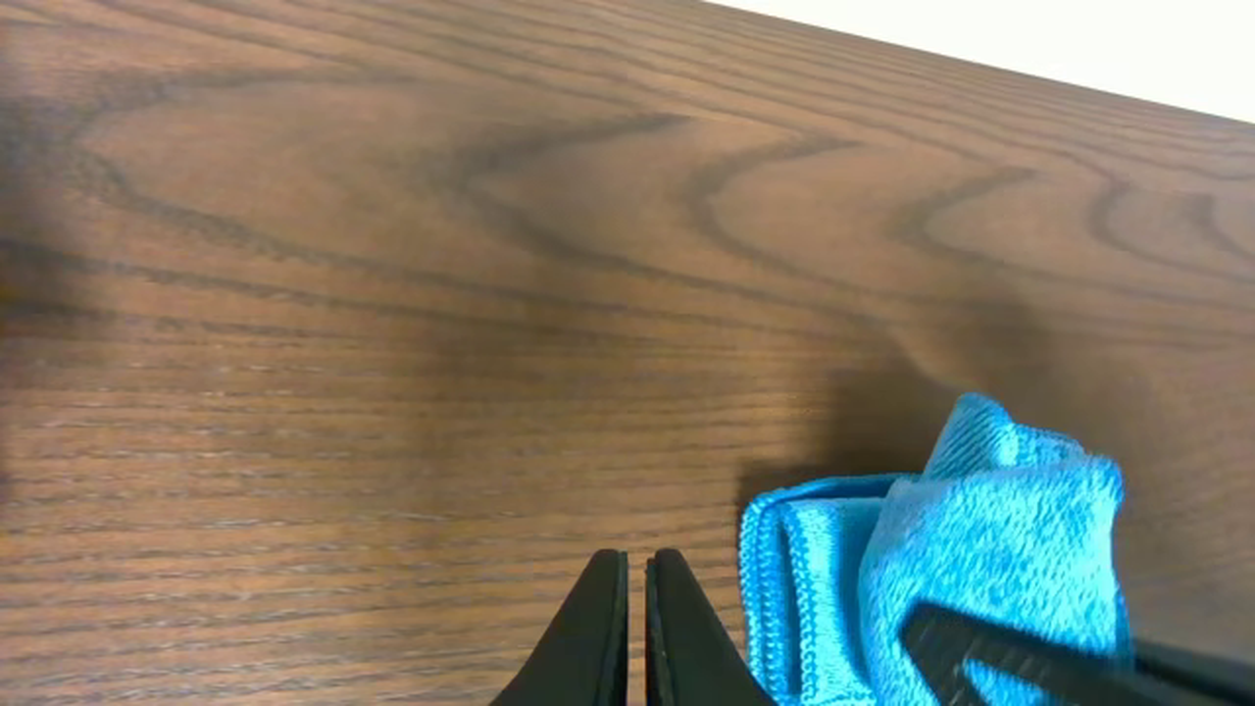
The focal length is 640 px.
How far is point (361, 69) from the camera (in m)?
0.217
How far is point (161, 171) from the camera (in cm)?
18.7
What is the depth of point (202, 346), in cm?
17.8
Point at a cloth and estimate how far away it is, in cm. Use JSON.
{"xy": [977, 536], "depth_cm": 16.1}
